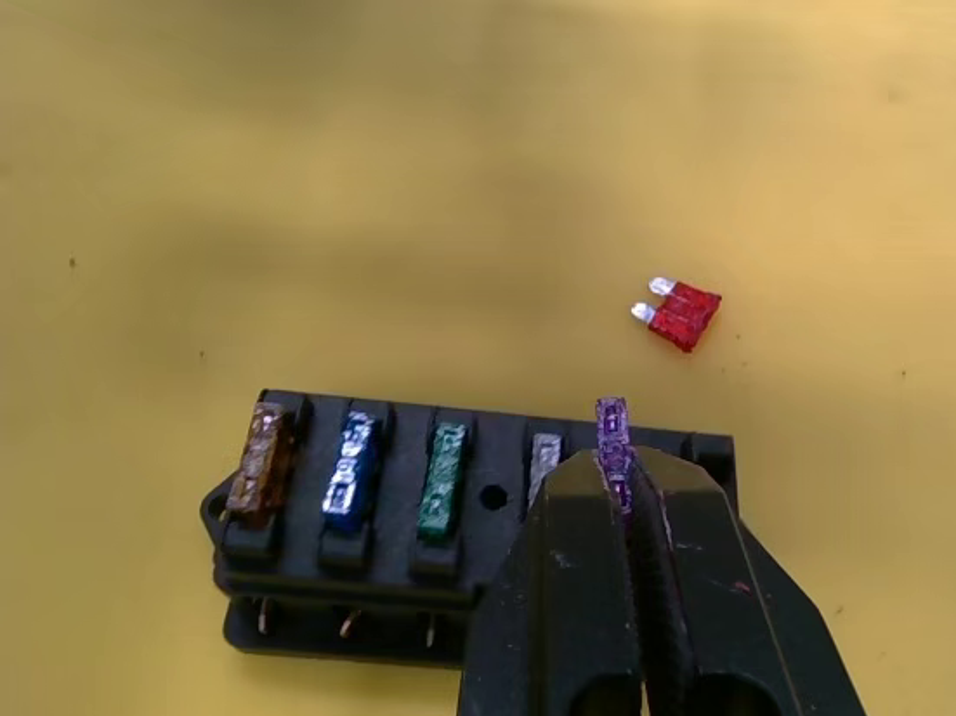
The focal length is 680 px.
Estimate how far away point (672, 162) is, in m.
0.187
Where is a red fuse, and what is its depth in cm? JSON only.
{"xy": [680, 319], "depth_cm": 16.2}
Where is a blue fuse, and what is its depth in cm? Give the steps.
Pixel: (349, 489)
Edges: (338, 528), (369, 416)
Size in the image = √((369 - 338)² + (528 - 416)²) = 116 px
Physical size ≈ 2.0 cm
Depth = focal length × physical size / size in the image = 680 × 2.0 / 116 = 11.7 cm
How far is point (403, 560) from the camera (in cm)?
11.2
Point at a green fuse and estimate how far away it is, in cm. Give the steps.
Pixel: (445, 468)
Edges: (432, 542), (452, 424)
Size in the image = √((452 - 432)² + (542 - 424)²) = 120 px
Physical size ≈ 2.1 cm
Depth = focal length × physical size / size in the image = 680 × 2.1 / 120 = 11.9 cm
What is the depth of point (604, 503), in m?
0.075
